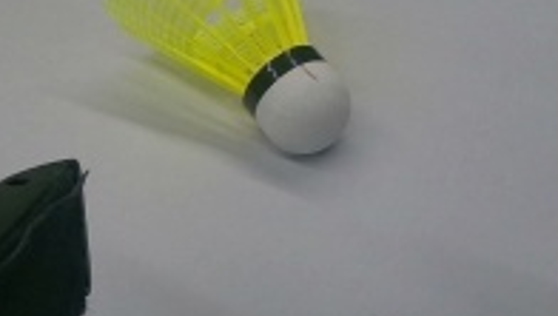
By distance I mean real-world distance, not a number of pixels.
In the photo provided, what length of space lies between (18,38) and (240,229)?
0.421 ft

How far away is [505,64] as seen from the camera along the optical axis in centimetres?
20.6

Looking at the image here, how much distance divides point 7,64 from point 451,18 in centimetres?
16.1

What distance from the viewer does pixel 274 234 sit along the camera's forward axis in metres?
0.160

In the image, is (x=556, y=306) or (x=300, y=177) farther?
(x=300, y=177)

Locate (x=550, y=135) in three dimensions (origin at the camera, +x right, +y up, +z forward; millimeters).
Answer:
(79, 7, 181)

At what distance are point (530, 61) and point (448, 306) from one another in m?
0.103

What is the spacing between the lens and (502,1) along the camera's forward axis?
234 millimetres

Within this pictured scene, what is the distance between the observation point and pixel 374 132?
0.186 m

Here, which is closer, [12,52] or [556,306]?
[556,306]

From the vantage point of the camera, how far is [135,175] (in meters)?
0.177

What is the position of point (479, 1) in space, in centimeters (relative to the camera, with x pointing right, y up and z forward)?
(7.6, 5.9, 23.5)

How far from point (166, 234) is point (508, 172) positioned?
0.310 ft

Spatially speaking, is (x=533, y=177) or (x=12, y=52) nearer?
(x=533, y=177)

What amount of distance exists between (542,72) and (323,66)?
3.22 inches

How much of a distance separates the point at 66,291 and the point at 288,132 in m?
0.095

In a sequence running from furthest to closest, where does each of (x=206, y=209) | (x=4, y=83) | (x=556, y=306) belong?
(x=4, y=83), (x=206, y=209), (x=556, y=306)

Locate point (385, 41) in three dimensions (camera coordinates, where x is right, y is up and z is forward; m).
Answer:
(0.038, 0.041, 0.219)

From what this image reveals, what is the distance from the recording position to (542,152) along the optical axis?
177mm

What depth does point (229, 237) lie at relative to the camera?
0.524ft

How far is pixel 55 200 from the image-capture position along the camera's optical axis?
0.265ft

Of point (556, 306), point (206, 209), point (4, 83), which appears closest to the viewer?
point (556, 306)

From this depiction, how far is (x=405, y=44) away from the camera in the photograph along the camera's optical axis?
217 millimetres
